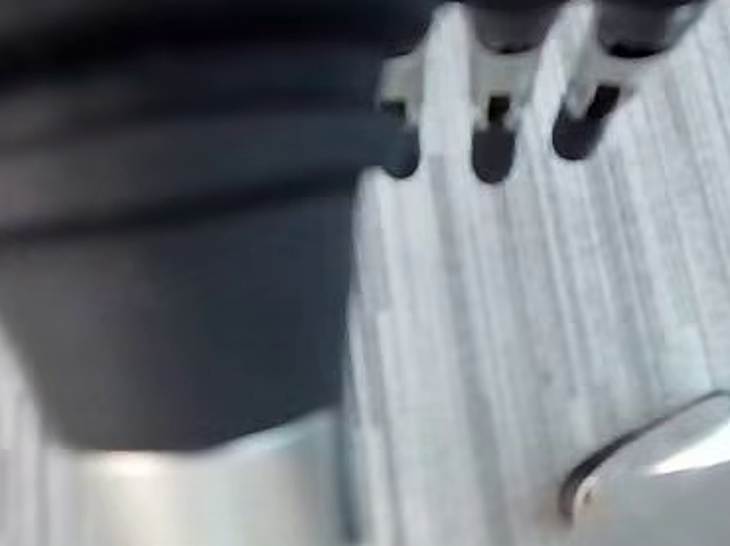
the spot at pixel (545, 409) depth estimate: 57.3 cm
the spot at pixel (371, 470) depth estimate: 65.9 cm
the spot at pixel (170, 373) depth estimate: 9.1 cm
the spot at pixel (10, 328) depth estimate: 9.3 cm
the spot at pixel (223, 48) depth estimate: 6.7 cm
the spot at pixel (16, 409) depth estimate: 101.3 cm
